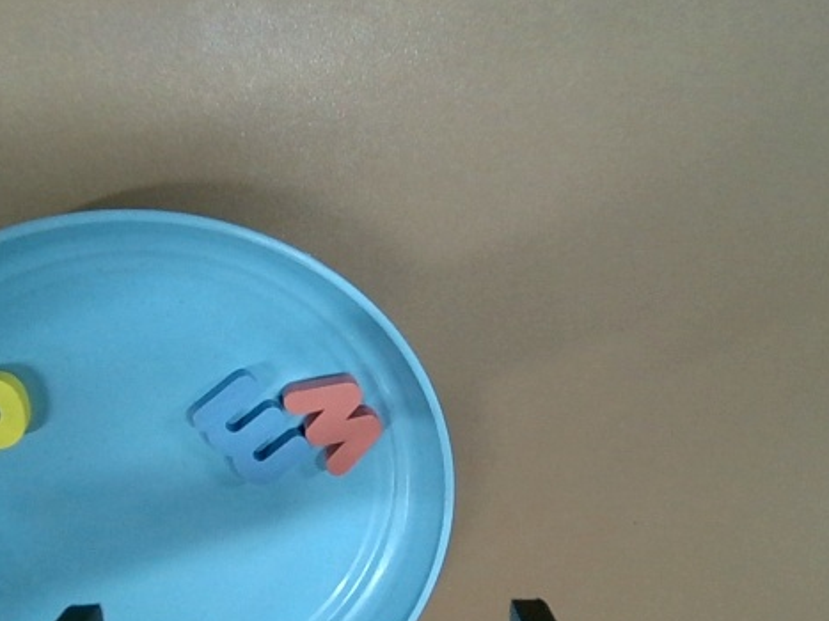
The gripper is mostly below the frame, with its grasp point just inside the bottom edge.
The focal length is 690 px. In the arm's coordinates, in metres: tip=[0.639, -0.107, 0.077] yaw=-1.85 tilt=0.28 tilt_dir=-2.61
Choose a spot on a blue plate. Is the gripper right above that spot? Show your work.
Blue plate: pixel (139, 235)
Spot straight below the gripper: (276, 474)
Gap right in the picture ≈ -0.035 m
Gap up in the picture ≈ 0.083 m
Picture right, in the arm's axes = (cos(yaw), sin(yaw)) = (cos(-1.85), sin(-1.85)) = (-0.276, -0.961)
Picture up, in the arm's axes = (-sin(yaw), cos(yaw)) = (0.961, -0.276)
Move = gap right × picture right + gap up × picture up = -0.035 × (-0.276, -0.961) + 0.083 × (0.961, -0.276) = (0.089, 0.011) m
New position = tip + move = (0.639, -0.107) + (0.089, 0.011) = (0.728, -0.096) m
Length of the move = √(0.089² + 0.011²) = 0.090 m
Lined up (within 0.02 m)? 0.090 ≥ 0.02, so no
